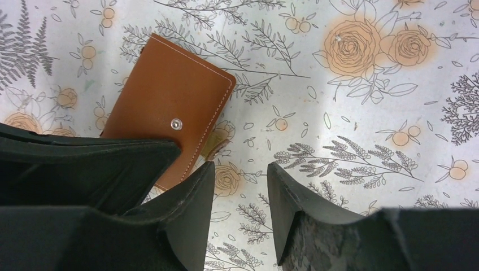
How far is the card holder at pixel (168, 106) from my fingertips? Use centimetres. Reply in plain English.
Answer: Looks like 7.8 cm.
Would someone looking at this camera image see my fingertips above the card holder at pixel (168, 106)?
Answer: No.
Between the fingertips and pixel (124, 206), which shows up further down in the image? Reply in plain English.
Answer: Pixel (124, 206) is further down in the image.
